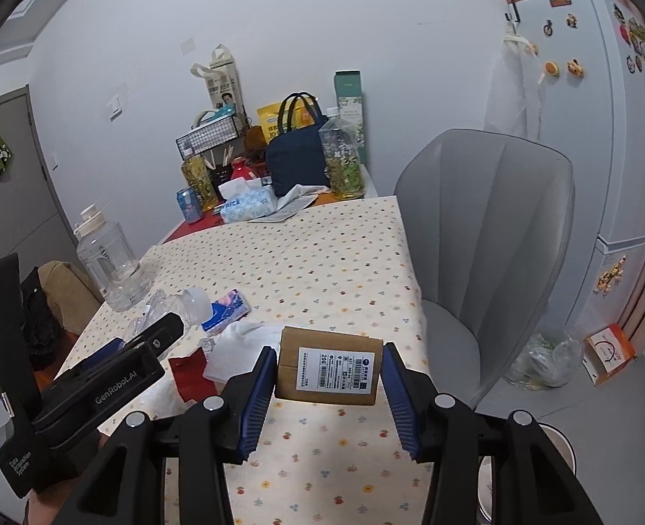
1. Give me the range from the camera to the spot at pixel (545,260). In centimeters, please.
33.6 centimeters
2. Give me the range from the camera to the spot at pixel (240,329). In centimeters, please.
32.1 centimeters
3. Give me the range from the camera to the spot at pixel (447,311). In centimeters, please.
68.9 centimeters
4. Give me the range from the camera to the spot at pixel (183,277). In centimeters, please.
52.8 centimeters
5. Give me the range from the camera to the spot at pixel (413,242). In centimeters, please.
69.6 centimeters
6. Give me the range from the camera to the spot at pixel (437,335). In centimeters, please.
62.7 centimeters
